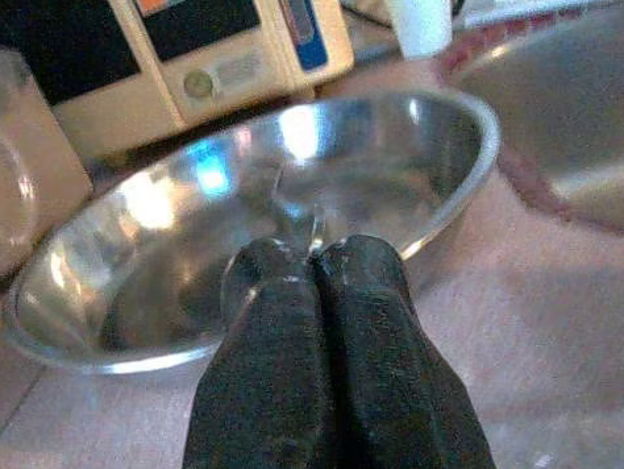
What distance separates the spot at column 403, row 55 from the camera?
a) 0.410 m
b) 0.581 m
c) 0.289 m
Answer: a
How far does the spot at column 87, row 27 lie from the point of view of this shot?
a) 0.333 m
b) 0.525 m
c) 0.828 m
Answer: a
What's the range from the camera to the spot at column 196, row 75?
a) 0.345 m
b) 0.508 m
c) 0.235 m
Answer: a
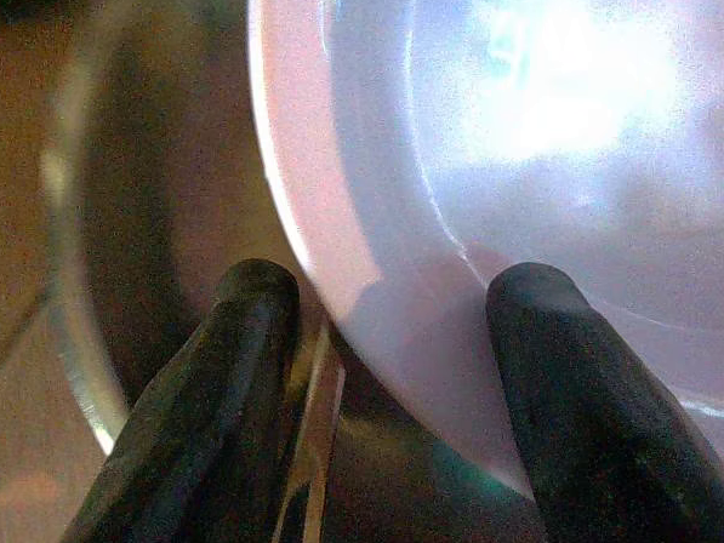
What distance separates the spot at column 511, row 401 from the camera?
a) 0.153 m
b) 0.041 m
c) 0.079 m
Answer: c
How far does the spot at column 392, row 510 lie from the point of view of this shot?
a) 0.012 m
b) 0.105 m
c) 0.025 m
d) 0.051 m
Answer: b
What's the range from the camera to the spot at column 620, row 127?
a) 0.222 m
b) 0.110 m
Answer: b
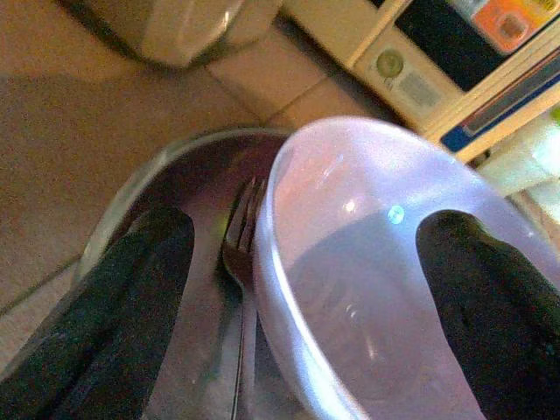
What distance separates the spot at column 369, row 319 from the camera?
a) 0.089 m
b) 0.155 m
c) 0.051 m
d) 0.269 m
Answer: b
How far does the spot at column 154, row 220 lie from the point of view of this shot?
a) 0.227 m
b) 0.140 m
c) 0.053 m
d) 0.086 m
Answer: d
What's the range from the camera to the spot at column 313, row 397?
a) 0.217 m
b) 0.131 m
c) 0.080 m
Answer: c
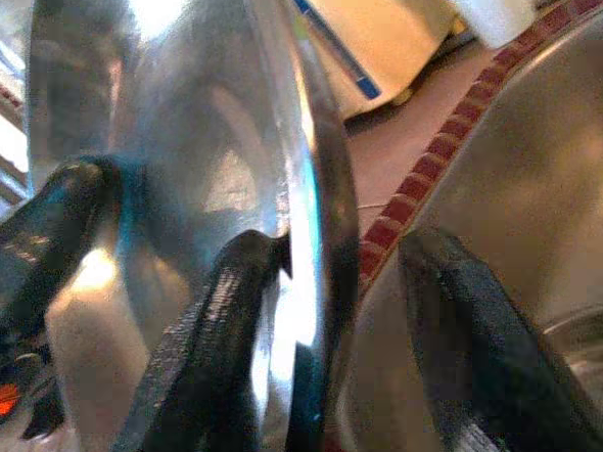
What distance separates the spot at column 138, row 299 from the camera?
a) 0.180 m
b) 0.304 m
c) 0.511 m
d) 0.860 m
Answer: a
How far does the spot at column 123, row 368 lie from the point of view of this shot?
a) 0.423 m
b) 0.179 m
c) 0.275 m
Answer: b
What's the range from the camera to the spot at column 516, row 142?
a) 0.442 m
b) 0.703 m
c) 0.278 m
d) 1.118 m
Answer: c
